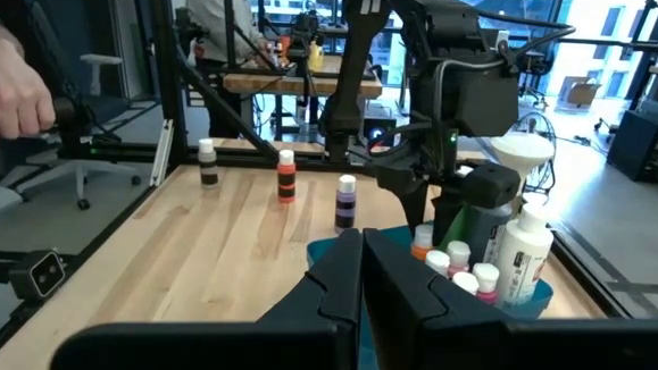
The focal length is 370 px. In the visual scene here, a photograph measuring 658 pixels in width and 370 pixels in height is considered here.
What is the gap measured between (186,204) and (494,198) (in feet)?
1.761

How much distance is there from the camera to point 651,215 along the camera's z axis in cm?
229.7

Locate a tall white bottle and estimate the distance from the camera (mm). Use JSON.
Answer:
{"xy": [526, 255], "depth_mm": 390}

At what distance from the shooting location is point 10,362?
38.4cm

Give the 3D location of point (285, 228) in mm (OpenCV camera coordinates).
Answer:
(-73, 75, 633)

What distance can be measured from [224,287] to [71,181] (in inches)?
93.73

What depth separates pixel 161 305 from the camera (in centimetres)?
46.4

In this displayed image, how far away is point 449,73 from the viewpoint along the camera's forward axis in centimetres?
35.6

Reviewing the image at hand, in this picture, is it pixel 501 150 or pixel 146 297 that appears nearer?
pixel 146 297

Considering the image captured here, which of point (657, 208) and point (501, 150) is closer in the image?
point (501, 150)

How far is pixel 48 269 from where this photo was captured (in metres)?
0.463

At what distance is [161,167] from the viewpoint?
2.519 feet

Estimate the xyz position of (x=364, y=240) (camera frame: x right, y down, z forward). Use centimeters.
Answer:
(0.9, 1.4, 9.6)

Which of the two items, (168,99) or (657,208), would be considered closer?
(168,99)

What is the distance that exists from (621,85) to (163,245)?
5.173 meters

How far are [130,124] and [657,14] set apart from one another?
4569 mm

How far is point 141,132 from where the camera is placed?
121.28 inches

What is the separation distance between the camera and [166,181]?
2.527 feet
